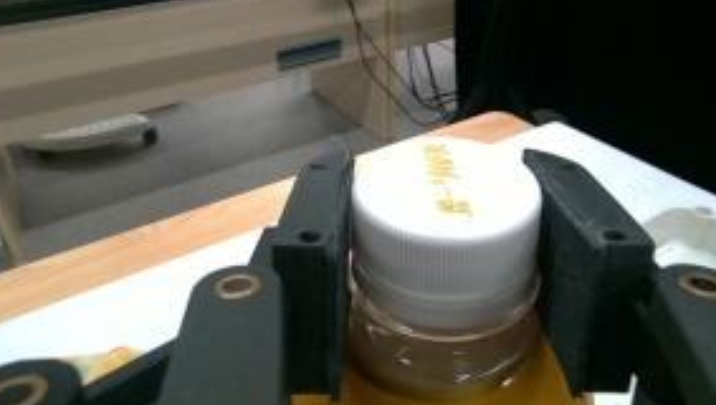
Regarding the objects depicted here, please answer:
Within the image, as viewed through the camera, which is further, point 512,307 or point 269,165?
point 269,165

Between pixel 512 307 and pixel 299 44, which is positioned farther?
pixel 299 44

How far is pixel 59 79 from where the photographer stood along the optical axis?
1.333m

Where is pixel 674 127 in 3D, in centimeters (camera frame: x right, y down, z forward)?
(78.7, -18.5, 131.7)

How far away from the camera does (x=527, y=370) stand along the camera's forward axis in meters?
0.092

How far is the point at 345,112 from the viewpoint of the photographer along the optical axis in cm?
208.8

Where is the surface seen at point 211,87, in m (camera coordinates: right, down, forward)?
(-0.407, -0.322, 1.530)

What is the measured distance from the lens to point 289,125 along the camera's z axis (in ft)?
6.648

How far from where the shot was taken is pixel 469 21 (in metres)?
1.519

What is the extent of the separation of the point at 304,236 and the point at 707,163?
4.833ft

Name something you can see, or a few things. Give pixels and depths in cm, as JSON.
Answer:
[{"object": "ribbed white cap", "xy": [444, 229], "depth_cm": 8.0}]

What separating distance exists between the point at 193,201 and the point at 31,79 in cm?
52.6

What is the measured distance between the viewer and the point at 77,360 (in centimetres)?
35.9

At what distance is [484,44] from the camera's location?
5.021 feet

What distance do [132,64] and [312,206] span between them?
1469 mm

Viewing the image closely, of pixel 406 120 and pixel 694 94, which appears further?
pixel 406 120

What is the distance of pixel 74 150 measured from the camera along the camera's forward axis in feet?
6.328

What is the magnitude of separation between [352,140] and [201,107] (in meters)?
0.679
